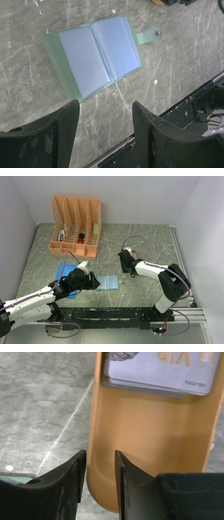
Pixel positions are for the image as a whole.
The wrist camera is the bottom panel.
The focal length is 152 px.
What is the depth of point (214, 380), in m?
0.123
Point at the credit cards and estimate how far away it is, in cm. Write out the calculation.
Location: (161, 370)
Opposite edges: (104, 374), (214, 374)
Size in the image = 214 - 104 = 110 px
Physical size: about 8.9 cm
Depth = focal length * physical size / size in the image = 152 * 8.9 / 110 = 12.3 cm
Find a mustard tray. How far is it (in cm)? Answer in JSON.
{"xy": [150, 429], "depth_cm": 15.8}
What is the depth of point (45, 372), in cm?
14.0
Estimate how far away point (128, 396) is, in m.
0.148
